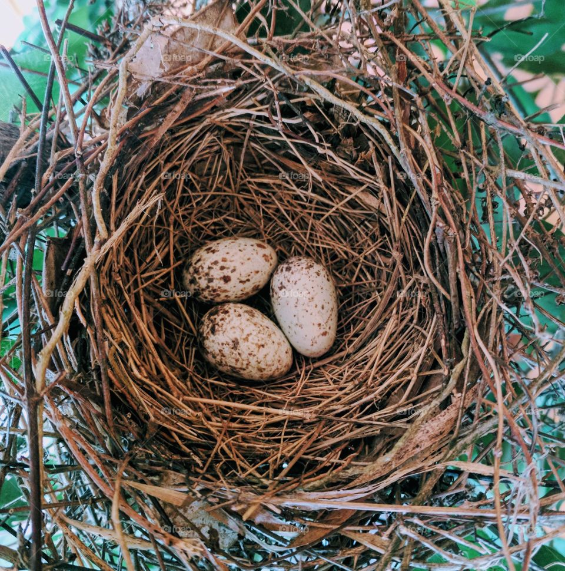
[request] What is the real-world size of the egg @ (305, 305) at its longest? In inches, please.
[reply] About 1.0 in.
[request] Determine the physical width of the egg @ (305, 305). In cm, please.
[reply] About 1.5 cm.
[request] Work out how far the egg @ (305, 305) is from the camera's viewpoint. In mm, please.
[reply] About 155 mm.
